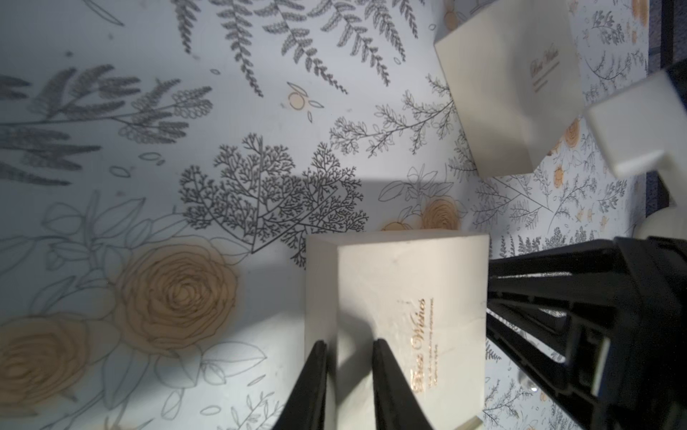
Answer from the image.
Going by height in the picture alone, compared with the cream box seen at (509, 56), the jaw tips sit lower.
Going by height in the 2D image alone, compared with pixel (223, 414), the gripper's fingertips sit higher.
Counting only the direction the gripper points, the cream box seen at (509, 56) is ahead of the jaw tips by 92 millimetres.
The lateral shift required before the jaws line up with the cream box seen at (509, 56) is 90 millimetres right.
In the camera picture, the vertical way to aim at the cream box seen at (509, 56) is up.
